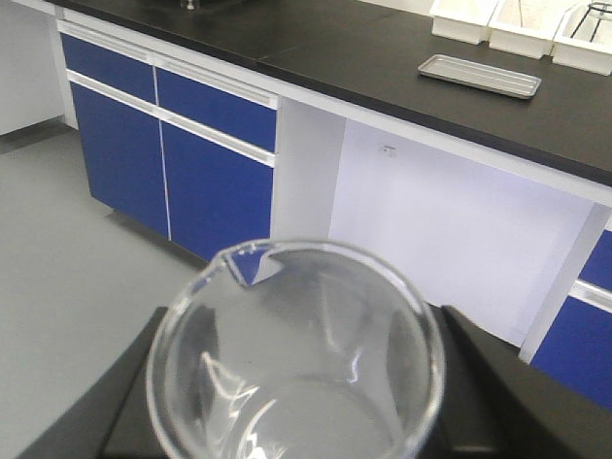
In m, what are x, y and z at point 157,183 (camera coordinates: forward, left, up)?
(1.475, 0.456, 0.141)

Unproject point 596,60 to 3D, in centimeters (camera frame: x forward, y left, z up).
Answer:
(112.2, -68.0, 39.6)

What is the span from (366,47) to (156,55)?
0.53m

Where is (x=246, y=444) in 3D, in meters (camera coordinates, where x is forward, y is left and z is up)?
(0.105, 0.013, -0.046)

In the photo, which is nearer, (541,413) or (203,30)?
(541,413)

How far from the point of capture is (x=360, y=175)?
1.45m

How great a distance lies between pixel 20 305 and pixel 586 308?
1453 mm

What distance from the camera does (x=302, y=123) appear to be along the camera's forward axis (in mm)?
1182

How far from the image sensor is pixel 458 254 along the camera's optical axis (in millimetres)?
1384

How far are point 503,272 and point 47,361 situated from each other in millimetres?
1243

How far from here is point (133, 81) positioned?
51.71 inches

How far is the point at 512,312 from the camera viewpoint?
4.507 feet

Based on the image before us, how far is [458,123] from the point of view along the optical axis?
833mm

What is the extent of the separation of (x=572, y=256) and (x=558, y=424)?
110.4 centimetres

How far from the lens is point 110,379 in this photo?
3.39 inches

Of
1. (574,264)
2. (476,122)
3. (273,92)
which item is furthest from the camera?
(273,92)

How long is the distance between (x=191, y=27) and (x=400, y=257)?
0.89m

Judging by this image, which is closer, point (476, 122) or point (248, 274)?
point (248, 274)

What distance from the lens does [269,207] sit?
1235 mm

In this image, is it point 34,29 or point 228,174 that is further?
point 34,29

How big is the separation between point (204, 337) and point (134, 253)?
5.416ft

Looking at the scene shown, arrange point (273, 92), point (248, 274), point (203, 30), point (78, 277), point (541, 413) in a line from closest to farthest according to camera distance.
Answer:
point (541, 413) → point (248, 274) → point (273, 92) → point (203, 30) → point (78, 277)

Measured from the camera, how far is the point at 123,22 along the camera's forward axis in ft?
3.95
